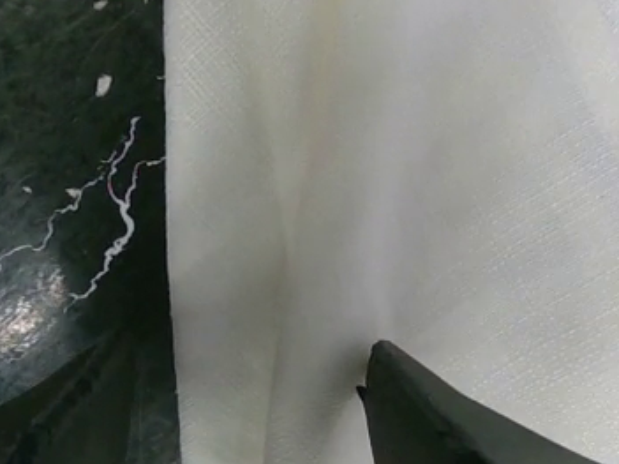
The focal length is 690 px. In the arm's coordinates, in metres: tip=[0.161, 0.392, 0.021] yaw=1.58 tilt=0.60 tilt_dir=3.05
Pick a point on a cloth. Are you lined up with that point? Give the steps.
Cloth: at (487, 82)
Spot straight below the gripper: (241, 347)
Gap right in the image ≈ 0.054 m
Gap up in the image ≈ 0.057 m
Image right, in the arm's axes = (cos(yaw), sin(yaw)) = (cos(1.58), sin(1.58)) = (-0.009, 1.000)
Image up, in the arm's axes = (-sin(yaw), cos(yaw)) = (-1.000, -0.009)
Move = gap right × image right + gap up × image up = 0.054 × (-0.009, 1.000) + 0.057 × (-1.000, -0.009) = (-0.057, 0.053) m
Target = tip + move = (0.161, 0.392) + (-0.057, 0.053) = (0.104, 0.445) m
Distance to move = √((-0.057)² + 0.053²) = 0.078 m
Lined up (within 0.02 m)? 0.078 ≥ 0.02, so no
